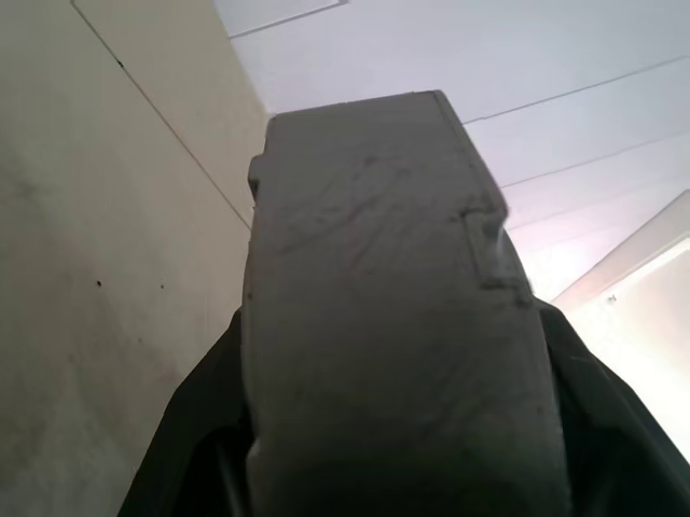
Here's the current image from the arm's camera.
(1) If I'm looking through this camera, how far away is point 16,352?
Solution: Its depth is about 109 millimetres.
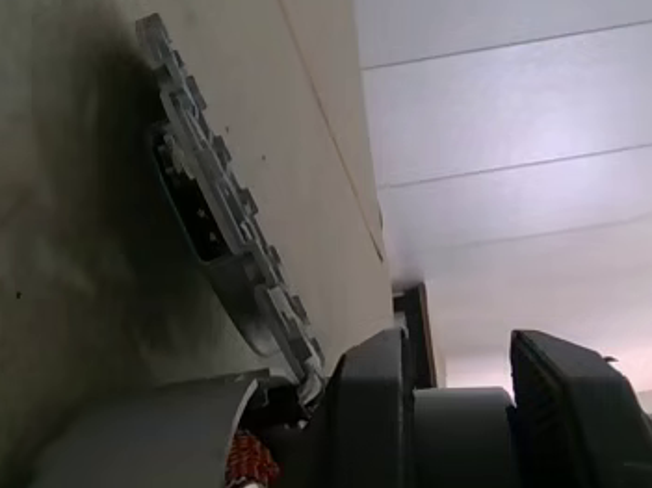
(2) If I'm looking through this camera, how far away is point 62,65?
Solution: Its depth is about 138 millimetres.
